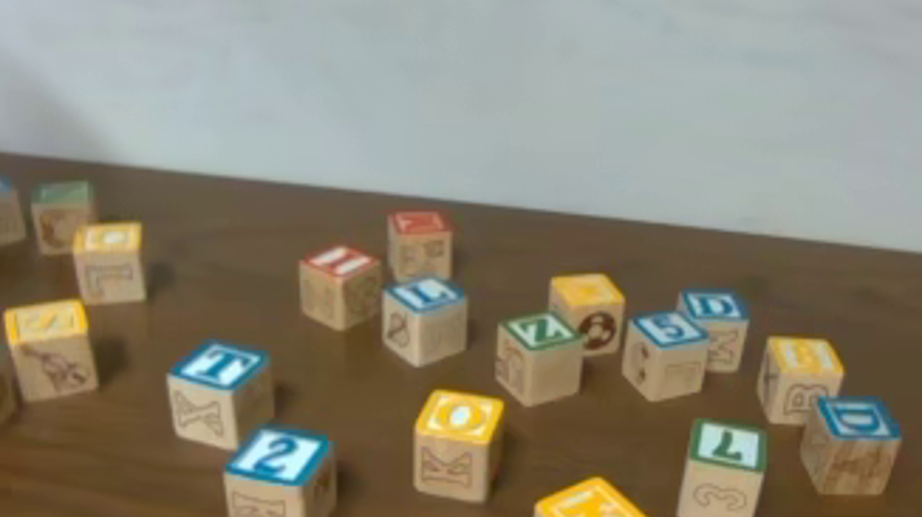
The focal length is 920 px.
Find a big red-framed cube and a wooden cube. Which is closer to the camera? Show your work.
Big red-framed cube: pixel (337, 275), depth ≈ 44.7 cm
Wooden cube: pixel (281, 470), depth ≈ 32.0 cm
Comparison: 32.0 < 44.7
Answer: wooden cube
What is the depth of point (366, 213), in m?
0.588
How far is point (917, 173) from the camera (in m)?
0.596
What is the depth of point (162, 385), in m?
0.407
